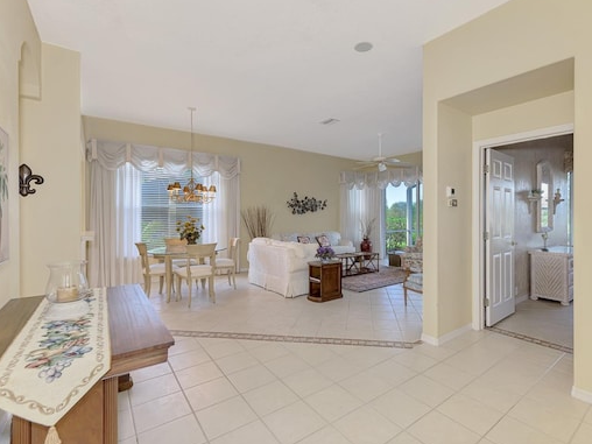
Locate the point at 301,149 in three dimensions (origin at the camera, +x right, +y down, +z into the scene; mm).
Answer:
(167, -1805, 7882)

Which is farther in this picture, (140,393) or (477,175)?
(477,175)

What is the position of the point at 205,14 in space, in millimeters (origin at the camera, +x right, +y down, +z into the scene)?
(-727, -1705, 2631)

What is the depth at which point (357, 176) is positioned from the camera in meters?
8.84

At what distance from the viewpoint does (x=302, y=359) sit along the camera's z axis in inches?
113

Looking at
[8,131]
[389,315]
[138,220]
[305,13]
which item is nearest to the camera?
[8,131]

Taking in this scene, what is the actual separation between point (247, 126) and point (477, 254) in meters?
4.39

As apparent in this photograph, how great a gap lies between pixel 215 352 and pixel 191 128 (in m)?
4.46

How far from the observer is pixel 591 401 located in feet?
6.64

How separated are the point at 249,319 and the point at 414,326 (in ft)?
6.37

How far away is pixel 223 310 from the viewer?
439 centimetres

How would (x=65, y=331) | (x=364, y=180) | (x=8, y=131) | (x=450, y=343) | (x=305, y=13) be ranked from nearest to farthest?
(x=65, y=331)
(x=8, y=131)
(x=305, y=13)
(x=450, y=343)
(x=364, y=180)

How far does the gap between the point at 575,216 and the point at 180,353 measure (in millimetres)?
3425

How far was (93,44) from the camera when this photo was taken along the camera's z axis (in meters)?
3.16

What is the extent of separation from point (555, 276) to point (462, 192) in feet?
7.72

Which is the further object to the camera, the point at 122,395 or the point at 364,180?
the point at 364,180

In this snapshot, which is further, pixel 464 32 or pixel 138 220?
pixel 138 220

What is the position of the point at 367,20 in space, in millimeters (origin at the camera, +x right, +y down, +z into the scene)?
(616, -1708, 2600)

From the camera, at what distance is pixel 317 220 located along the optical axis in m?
8.39

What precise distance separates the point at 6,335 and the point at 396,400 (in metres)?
2.22

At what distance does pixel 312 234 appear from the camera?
790cm

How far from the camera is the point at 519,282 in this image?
4.27 metres

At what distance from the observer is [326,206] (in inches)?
336
